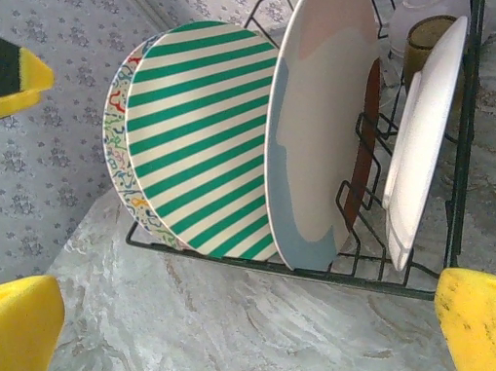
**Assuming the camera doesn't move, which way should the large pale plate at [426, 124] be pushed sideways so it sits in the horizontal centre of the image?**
Left

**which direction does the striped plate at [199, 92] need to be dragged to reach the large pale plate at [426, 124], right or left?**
Right

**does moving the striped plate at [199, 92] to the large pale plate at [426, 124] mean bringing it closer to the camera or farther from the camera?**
Closer

